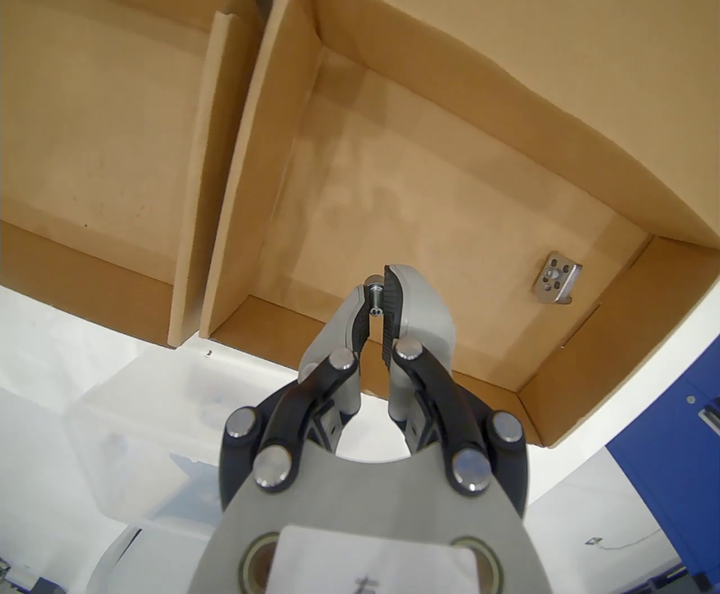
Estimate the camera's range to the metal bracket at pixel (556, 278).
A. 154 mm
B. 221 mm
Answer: B
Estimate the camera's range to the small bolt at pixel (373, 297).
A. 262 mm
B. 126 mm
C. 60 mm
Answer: B
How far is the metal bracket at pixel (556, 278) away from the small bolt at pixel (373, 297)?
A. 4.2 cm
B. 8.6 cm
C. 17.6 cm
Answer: C
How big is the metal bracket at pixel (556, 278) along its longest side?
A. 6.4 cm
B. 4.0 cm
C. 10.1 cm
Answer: B
